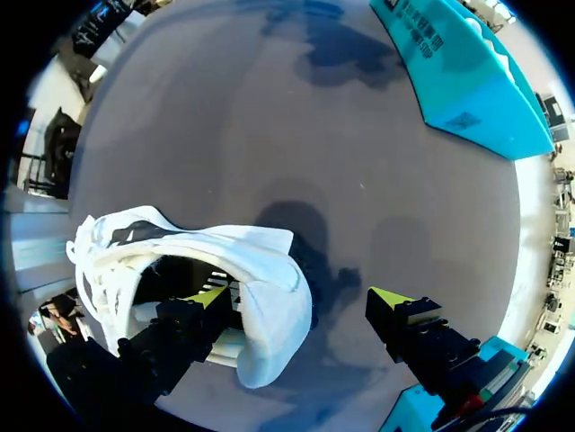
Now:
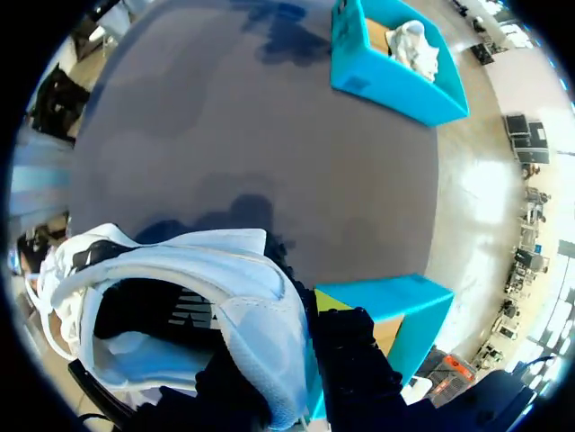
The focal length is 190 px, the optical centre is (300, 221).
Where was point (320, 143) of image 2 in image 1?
[428, 227]
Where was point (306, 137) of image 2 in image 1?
[412, 222]
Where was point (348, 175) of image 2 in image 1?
[455, 264]
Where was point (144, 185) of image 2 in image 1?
hidden
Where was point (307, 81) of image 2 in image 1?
[393, 116]
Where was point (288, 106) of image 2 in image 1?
[379, 168]
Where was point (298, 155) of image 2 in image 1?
[403, 255]
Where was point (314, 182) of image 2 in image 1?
[420, 288]
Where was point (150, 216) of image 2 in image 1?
hidden
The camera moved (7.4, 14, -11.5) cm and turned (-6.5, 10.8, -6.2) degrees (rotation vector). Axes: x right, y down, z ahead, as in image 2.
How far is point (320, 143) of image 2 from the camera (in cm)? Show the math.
Match in image 1: (428, 227)
Lens distortion: too large to triangulate
Estimated depth ≈ 32.1 cm
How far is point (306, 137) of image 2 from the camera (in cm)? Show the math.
Match in image 1: (412, 222)
Lens distortion: too large to triangulate
Estimated depth ≈ 31.4 cm
